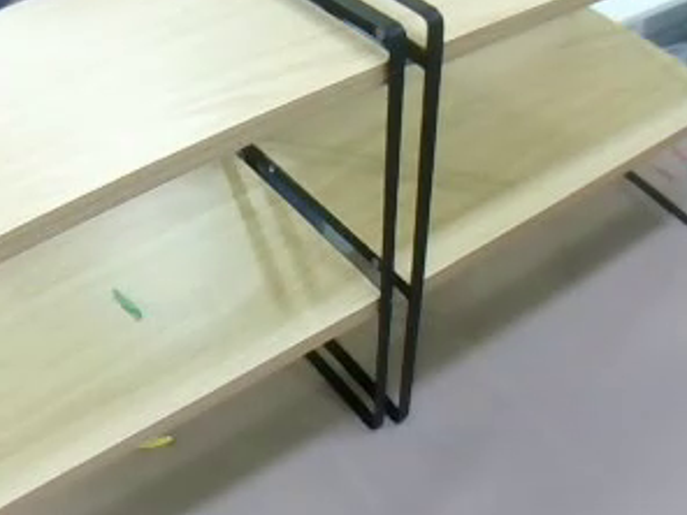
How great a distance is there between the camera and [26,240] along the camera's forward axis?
0.354 meters

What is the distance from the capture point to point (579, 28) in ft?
2.575

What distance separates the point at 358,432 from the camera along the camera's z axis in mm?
667

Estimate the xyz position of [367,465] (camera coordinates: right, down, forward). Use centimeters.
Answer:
(2.1, 16.1, 64.7)

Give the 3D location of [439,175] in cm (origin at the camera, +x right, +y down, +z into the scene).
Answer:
(7.4, -6.3, 63.5)

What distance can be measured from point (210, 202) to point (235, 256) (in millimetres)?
62

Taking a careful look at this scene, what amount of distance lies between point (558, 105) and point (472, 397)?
256 mm

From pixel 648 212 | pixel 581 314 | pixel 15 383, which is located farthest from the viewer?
pixel 648 212

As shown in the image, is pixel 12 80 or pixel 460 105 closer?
pixel 12 80

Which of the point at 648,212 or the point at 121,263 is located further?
the point at 648,212

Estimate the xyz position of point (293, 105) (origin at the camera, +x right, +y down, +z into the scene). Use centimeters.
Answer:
(-2.3, -7.4, 40.6)

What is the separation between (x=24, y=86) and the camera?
16.52 inches

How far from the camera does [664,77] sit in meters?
0.732

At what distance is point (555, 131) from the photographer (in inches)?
26.53

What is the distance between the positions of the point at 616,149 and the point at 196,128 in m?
0.399

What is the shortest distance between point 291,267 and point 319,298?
0.035 meters

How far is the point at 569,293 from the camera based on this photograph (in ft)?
2.528

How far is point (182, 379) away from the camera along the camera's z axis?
0.511 metres

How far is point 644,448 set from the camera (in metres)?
0.658

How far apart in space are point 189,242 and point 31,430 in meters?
0.181

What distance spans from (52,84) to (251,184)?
24.0cm

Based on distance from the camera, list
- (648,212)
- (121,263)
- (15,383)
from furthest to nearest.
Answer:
1. (648,212)
2. (121,263)
3. (15,383)

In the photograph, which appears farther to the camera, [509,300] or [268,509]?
[509,300]
